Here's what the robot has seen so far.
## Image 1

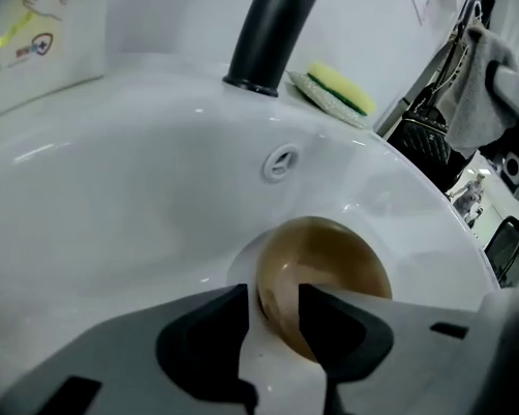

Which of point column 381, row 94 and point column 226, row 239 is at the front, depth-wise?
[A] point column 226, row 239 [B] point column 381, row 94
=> A
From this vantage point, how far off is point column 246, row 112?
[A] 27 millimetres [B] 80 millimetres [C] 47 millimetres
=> B
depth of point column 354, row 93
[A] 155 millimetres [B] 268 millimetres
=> A
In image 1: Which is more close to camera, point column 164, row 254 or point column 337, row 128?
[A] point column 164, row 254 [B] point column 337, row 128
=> A
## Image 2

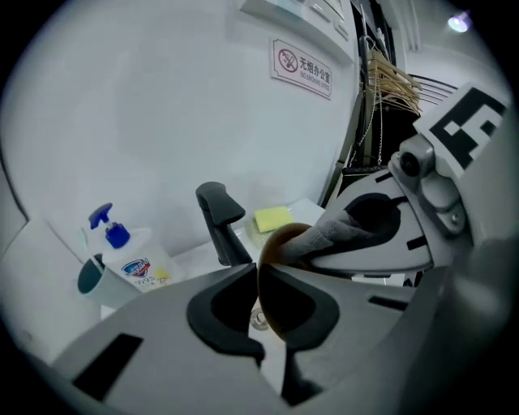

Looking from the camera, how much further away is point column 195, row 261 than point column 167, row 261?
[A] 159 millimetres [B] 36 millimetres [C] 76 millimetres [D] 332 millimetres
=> C
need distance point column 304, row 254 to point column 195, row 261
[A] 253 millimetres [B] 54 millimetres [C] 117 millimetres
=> A
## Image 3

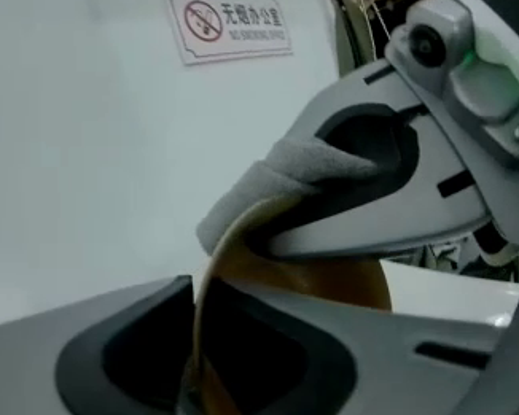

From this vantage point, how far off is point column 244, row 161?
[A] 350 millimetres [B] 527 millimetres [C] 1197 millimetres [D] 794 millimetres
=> A
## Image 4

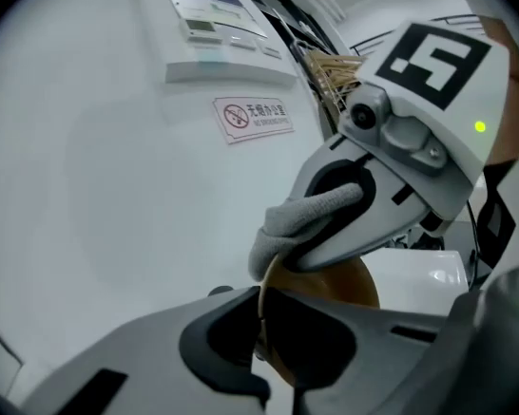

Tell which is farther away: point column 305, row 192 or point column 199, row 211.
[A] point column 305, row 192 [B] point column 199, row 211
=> B
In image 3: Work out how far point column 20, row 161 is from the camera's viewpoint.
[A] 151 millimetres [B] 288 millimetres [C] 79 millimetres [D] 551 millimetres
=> A
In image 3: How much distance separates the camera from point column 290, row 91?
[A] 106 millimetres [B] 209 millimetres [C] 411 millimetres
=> C
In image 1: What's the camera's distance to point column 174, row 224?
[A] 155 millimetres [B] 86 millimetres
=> B
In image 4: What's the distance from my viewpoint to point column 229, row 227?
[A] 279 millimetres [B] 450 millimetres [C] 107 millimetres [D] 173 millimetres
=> A
